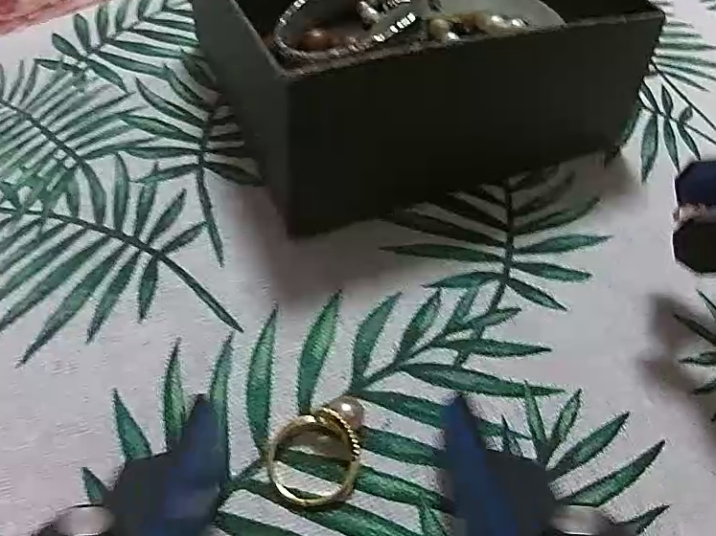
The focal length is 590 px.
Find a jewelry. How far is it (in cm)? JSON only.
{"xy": [334, 419], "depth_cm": 13.0}
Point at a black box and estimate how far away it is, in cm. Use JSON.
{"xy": [372, 134], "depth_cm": 14.6}
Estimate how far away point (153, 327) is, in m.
0.151
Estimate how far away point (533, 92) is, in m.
0.156
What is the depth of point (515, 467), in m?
0.094
